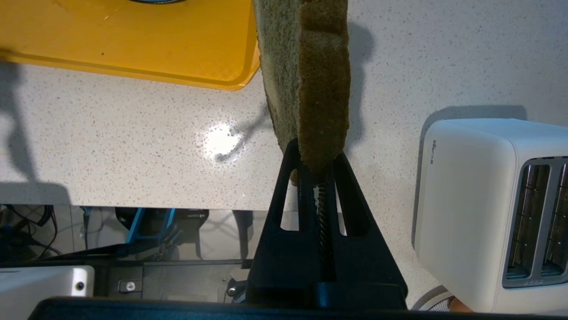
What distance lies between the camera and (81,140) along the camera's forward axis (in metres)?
0.386

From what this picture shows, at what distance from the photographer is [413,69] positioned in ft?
1.345

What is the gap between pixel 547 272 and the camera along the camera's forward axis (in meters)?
0.326

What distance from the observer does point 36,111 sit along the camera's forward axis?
37.4 cm

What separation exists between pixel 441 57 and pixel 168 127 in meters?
0.398

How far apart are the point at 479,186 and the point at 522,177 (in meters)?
0.039

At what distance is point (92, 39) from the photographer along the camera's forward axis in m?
0.355

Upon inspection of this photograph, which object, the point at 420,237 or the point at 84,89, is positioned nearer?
the point at 84,89

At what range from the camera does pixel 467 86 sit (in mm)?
425

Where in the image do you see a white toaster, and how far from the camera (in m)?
(484, 208), 0.308 m

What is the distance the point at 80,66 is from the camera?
35.0cm

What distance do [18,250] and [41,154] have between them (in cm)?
119.9

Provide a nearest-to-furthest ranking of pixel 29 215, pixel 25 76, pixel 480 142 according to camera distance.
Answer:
pixel 480 142
pixel 25 76
pixel 29 215

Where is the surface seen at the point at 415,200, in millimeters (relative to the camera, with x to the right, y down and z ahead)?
(206, 62, 455)

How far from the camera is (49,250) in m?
1.213

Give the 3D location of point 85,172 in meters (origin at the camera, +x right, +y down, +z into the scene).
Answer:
(-0.277, 0.016, 0.396)

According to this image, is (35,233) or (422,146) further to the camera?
(35,233)

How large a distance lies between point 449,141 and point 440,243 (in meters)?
0.140
